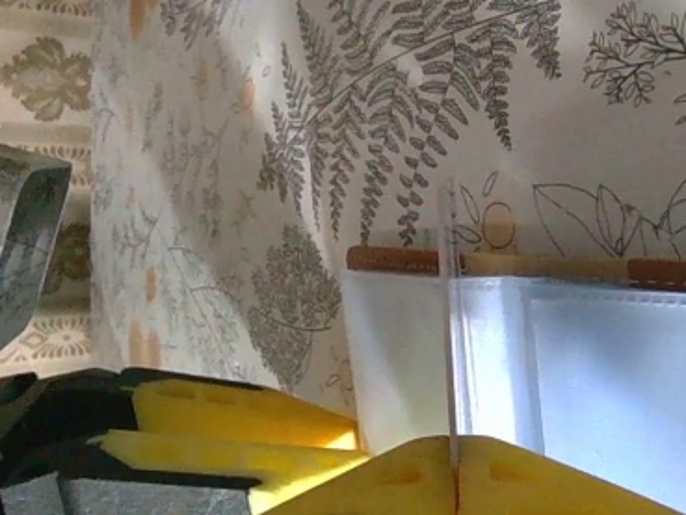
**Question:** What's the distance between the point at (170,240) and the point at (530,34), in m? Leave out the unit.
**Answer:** 0.272

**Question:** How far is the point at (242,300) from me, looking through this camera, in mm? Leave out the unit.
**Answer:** 291

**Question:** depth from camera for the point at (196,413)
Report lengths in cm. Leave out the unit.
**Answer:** 19.8

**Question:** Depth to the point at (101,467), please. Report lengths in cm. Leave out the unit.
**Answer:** 15.5

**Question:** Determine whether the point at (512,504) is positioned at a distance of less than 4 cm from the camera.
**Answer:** No.

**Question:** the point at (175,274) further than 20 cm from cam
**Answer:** Yes.

